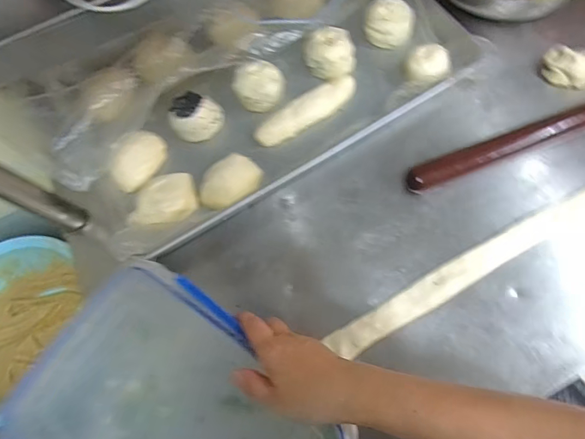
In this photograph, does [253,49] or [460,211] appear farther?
[253,49]

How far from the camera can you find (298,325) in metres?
0.547

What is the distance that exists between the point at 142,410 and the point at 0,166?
331 mm

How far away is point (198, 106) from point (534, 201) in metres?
0.505

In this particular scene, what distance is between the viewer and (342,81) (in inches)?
25.19

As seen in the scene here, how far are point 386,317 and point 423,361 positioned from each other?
0.230 ft

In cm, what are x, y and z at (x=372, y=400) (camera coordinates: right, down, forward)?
(6.4, 14.2, 32.0)

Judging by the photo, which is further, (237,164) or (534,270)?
(237,164)

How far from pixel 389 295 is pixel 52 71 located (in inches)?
24.10

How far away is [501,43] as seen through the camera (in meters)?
0.658

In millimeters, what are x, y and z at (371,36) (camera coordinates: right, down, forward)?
(132, -302, 659)

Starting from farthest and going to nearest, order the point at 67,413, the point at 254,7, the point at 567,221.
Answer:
1. the point at 254,7
2. the point at 567,221
3. the point at 67,413

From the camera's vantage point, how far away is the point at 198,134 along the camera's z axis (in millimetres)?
672

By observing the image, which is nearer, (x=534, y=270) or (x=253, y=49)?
(x=534, y=270)

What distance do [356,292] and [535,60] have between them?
0.499 metres

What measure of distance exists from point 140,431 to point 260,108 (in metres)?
0.467

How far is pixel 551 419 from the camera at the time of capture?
0.857 ft

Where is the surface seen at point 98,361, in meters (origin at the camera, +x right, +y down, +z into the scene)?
(-0.209, 0.155, 0.483)

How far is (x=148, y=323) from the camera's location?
52.3 cm

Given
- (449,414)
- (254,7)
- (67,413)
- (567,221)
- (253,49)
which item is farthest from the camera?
(254,7)

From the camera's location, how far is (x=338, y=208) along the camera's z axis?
59.0cm

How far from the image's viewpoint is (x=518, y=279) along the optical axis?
504mm

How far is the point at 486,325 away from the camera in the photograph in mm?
496
